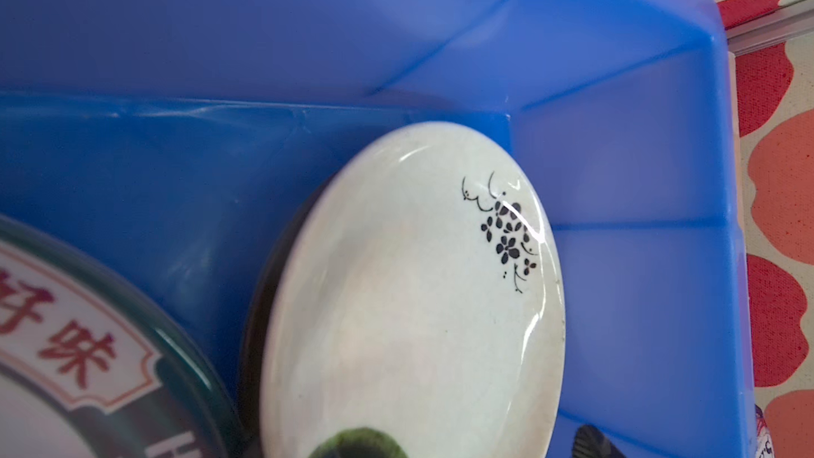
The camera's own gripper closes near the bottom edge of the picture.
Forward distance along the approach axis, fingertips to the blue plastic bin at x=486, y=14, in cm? Approximately 4.4 centimeters
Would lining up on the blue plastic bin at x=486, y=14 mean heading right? Yes
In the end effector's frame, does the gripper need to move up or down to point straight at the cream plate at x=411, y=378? Down
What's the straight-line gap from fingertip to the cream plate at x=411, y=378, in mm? Approximately 45 millimeters
